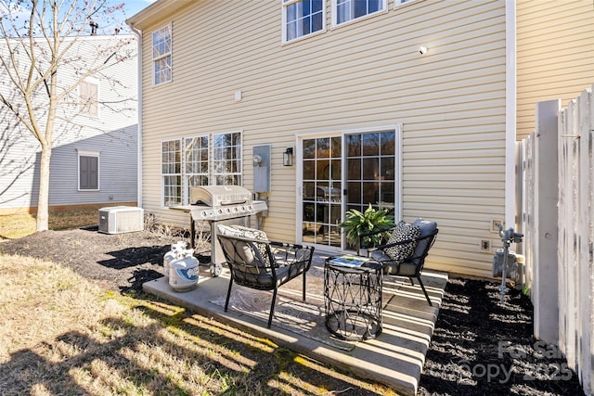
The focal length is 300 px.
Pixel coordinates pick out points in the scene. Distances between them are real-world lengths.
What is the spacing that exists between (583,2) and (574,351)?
185 inches

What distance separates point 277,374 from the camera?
2.21 metres

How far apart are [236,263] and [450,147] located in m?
3.42

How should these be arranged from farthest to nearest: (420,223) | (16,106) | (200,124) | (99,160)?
(99,160), (16,106), (200,124), (420,223)

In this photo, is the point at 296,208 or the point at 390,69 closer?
the point at 390,69

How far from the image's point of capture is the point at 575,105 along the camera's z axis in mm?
2064

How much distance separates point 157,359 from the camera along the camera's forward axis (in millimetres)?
2414

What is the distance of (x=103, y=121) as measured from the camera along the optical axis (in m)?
12.9

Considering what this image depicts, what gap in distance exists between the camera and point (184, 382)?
7.05ft

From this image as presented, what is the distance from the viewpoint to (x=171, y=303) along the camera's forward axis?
351 centimetres

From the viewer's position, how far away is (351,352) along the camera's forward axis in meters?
2.32

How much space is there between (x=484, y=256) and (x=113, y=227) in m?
7.97

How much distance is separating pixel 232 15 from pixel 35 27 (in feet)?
18.4

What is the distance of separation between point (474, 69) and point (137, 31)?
9185 mm

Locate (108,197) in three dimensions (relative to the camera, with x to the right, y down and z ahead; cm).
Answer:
(-839, -4, 1329)

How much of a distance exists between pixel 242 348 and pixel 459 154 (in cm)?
378

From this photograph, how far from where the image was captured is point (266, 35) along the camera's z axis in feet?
20.5

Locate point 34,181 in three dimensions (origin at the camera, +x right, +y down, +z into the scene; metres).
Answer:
(-9.75, -0.62, 11.13)

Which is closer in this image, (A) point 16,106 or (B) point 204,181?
(B) point 204,181

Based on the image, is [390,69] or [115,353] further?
[390,69]

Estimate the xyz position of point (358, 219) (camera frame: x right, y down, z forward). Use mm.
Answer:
(885, 306, 4293)

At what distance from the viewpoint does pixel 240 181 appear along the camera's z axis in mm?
6789

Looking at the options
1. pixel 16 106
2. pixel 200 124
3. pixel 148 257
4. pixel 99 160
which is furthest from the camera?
pixel 99 160
